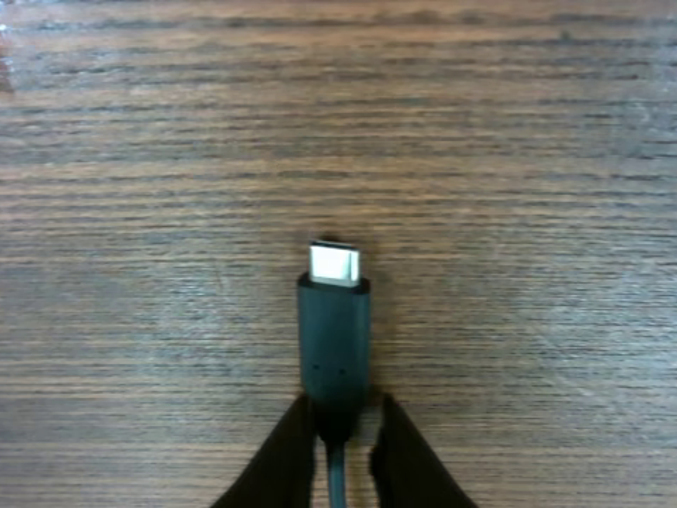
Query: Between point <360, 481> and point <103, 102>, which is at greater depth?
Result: point <360, 481>
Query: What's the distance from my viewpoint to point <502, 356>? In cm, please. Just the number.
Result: 8.5
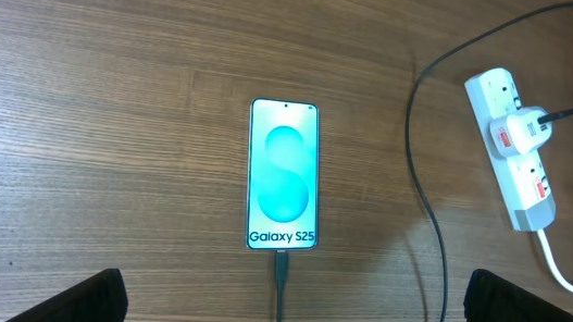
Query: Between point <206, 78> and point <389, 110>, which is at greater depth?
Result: point <389, 110>
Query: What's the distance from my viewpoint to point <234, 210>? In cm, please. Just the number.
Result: 33.6
